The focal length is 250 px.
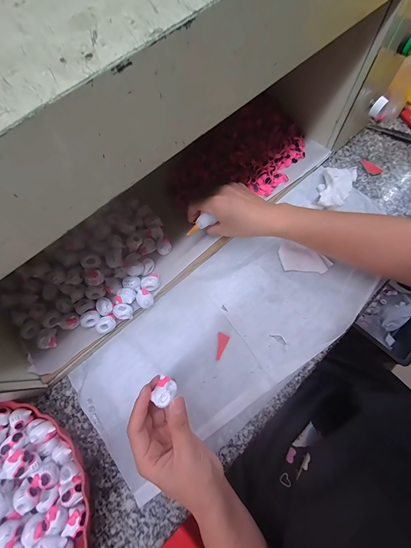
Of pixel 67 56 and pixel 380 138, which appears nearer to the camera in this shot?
pixel 67 56

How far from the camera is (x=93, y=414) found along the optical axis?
0.320 m

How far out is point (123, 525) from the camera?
28.6 centimetres

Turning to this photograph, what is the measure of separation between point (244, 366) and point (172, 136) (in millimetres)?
275

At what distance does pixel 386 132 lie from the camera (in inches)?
18.34

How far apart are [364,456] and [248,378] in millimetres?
134

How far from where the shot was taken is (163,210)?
1.315 feet

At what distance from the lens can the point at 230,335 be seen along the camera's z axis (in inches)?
13.42

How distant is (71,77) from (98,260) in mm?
255

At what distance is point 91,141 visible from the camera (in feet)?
0.439

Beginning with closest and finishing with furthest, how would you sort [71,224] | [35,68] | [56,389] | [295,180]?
[35,68], [71,224], [56,389], [295,180]

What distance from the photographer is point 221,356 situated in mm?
332

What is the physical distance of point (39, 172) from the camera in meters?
0.127

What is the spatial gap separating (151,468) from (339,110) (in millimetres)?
505

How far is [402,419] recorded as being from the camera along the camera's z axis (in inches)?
8.84

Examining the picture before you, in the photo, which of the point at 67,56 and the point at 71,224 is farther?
the point at 71,224

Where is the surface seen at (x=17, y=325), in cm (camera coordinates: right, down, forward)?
(-25.6, 7.0, 34.0)

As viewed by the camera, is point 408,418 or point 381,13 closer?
point 408,418

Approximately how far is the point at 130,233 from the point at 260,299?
210 millimetres

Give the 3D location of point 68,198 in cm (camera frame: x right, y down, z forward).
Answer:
(-8.1, -4.5, 14.8)

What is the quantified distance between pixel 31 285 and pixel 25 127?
0.312m

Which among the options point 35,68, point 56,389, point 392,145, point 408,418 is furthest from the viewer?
point 392,145

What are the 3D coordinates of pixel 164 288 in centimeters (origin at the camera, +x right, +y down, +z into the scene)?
(-5.9, 2.1, 36.4)
